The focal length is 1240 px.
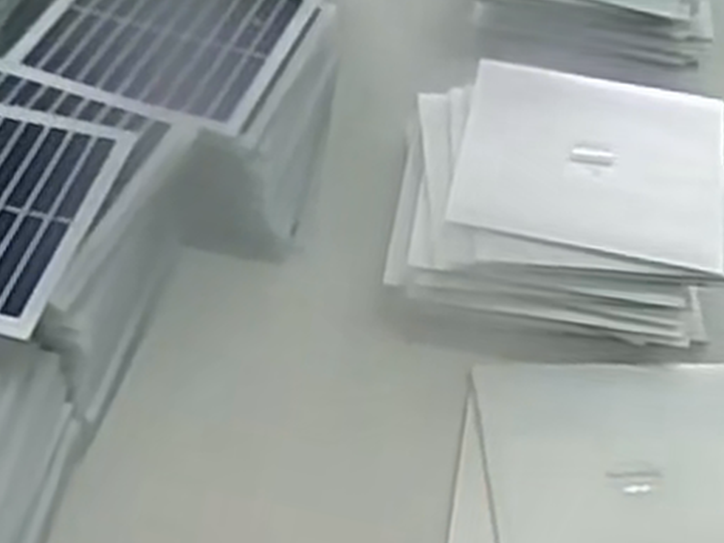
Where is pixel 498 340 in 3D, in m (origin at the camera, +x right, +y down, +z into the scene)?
(0.045, 0.023, 0.413)

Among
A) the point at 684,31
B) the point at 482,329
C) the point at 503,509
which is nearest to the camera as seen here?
the point at 503,509

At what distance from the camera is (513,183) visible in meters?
0.421

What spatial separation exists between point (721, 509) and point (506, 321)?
0.088 m

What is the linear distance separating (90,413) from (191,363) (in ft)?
0.135

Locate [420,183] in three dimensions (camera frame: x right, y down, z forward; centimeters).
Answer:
(2.1, -3.1, 43.5)

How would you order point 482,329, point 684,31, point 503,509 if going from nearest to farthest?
point 503,509
point 482,329
point 684,31

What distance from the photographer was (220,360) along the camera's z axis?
406 millimetres

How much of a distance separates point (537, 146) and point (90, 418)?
17.9cm

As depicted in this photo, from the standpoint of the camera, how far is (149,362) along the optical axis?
400mm

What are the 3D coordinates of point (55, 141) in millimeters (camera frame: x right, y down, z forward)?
(-99, -42, 396)

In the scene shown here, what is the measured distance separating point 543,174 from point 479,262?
4.4 centimetres

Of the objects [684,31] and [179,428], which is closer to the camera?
[179,428]

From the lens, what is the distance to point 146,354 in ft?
1.315

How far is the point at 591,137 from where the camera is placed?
1.446ft

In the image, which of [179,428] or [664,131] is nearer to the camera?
[179,428]

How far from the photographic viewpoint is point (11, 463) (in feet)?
1.110

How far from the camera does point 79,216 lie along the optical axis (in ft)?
1.224

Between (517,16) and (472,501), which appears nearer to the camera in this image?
(472,501)

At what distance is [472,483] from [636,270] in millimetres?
89

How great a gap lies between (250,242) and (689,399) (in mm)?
154

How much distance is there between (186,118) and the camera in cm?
41.4

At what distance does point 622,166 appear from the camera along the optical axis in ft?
1.409
